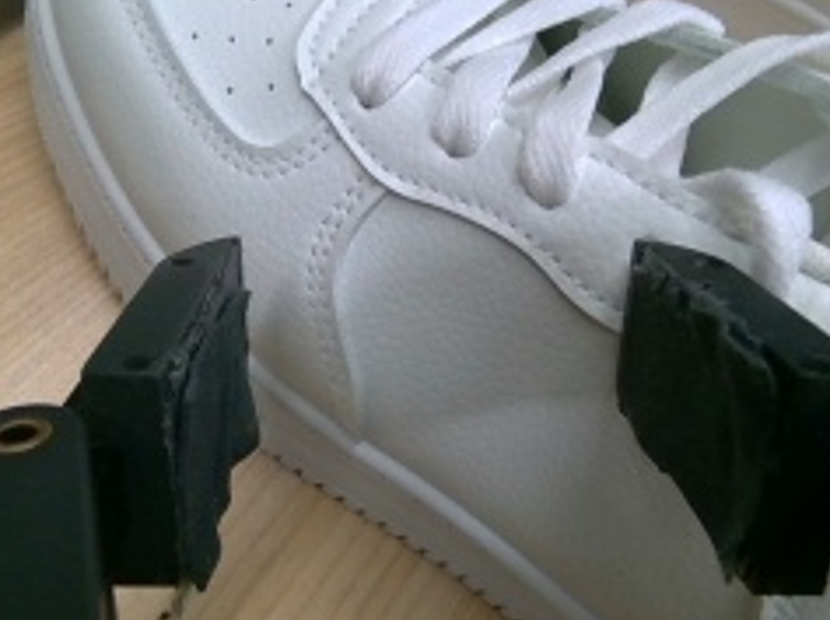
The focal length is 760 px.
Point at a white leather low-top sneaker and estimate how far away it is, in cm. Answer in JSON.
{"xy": [337, 85], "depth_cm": 12.4}
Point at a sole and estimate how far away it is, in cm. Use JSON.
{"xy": [341, 464], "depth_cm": 14.5}
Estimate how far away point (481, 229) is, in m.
0.12
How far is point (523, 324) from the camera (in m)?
0.12
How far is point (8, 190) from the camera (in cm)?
16.9
